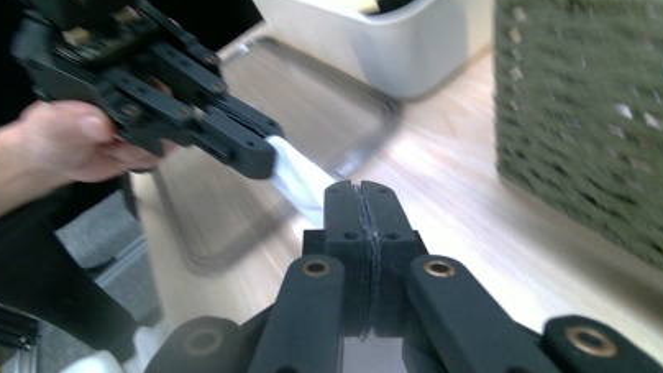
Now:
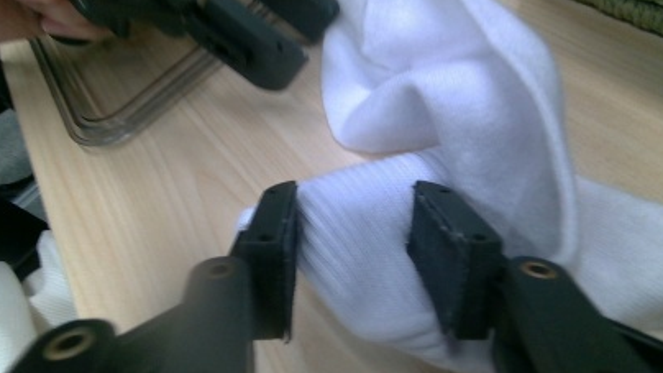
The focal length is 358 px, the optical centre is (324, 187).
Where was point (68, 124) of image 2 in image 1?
[185, 259]
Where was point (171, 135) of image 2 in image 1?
[254, 272]
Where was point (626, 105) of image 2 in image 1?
[557, 278]
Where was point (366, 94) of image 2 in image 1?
hidden
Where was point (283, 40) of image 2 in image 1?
moved
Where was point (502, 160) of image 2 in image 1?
hidden
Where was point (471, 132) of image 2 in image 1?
hidden
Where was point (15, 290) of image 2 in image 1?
out of view
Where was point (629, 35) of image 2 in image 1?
[560, 226]
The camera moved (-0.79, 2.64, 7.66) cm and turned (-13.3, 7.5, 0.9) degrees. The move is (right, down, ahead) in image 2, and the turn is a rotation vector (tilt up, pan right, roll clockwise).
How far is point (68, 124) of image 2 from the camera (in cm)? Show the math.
Same point in image 1: (185, 259)
Lens distortion: small
Corrected for the turn = (185, 259) rotated by (13.3, -7.5, -0.9) degrees = (132, 179)
Shift in x = 132 - 68 = 64 px
Pixels from centre = 132 - 324 = -192 px
Depth = (focal length * move right - pixels from centre * move ahead) / shift = (358 * (-0.79) - (-192) * 7.66) / 64 = (-282.82 - (-1470.72)) / 64 = 1187.9 / 64 = 18.6 cm
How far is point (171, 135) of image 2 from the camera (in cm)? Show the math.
Same point in image 1: (254, 272)
Lens distortion: small
Corrected for the turn = (254, 272) rotated by (13.3, -7.5, -0.9) degrees = (207, 190)
Shift in y = 190 - 135 = 55 px
Pixels from centre = 190 - 187 = 3 px
Depth = (focal length * move down - pixels from centre * move ahead) / shift = (358 * 2.64 - 3 * 7.66) / 55 = (945.12 - 22.98) / 55 = 922.14 / 55 = 16.8 cm
